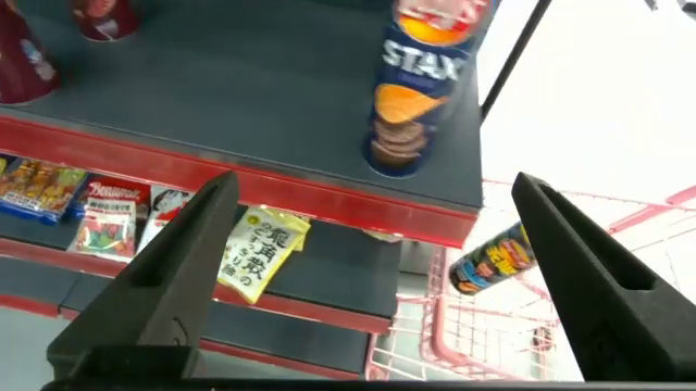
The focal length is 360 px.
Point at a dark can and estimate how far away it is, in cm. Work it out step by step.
Position in the image: (495, 261)
Opposite edges: (481, 245), (503, 280)
Size in pixels = sqrt((503 - 481)**2 + (280 - 245)**2) = 41 px
Real size ~ 6.1 cm
Depth = focal length * real size / size in pixels = 360 * 6.1 / 41 = 53.6 cm
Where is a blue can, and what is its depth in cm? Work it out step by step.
Position in the image: (420, 87)
Opposite edges: (382, 62), (452, 93)
Size in pixels = sqrt((452 - 382)**2 + (93 - 62)**2) = 77 px
Real size ~ 5.4 cm
Depth = focal length * real size / size in pixels = 360 * 5.4 / 77 = 25.2 cm
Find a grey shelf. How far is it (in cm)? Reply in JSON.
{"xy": [239, 87], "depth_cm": 38.3}
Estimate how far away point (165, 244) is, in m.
0.086
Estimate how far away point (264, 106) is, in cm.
36.9
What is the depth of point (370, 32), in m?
0.474
